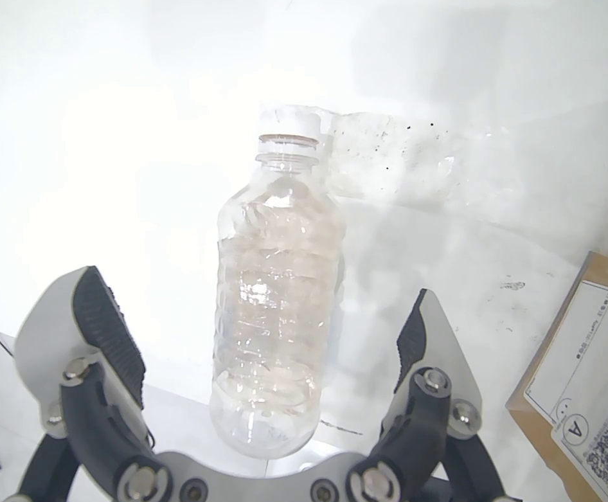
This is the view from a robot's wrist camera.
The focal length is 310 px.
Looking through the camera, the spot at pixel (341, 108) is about 18.1 centimetres away.
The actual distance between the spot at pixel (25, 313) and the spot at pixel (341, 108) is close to 30.0 centimetres.
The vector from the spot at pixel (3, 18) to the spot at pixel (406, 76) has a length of 27.8 centimetres.
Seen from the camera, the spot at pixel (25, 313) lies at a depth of 23.1 centimetres.
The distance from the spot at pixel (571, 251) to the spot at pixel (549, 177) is 4.4 centimetres.
